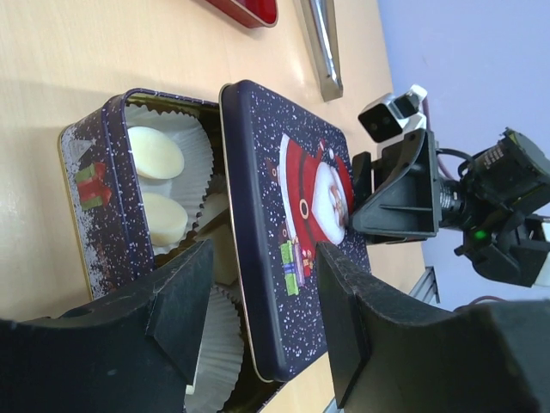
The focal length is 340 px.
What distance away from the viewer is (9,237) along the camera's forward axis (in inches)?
5.59

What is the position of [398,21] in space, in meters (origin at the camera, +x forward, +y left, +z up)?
(0.773, -0.281, 0.439)

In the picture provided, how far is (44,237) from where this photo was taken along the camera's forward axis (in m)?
0.152

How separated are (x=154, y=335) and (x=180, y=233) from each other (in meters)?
0.097

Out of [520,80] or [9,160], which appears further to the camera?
[520,80]

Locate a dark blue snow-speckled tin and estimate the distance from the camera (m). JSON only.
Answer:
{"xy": [94, 206], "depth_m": 0.148}

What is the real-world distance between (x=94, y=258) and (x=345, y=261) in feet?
0.379

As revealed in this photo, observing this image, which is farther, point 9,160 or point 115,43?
point 115,43

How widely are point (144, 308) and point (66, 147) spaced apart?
11.6 centimetres

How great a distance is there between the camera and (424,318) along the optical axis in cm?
6.5

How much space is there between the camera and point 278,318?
0.174m

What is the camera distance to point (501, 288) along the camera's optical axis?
28.87 inches

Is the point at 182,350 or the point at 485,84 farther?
the point at 485,84

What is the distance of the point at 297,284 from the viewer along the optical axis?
19.5 cm

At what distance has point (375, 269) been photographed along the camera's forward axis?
1.649 feet

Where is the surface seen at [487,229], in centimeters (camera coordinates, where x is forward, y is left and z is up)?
(34.6, -21.8, -1.9)

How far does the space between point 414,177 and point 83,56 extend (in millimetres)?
263

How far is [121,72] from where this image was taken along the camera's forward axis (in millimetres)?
198
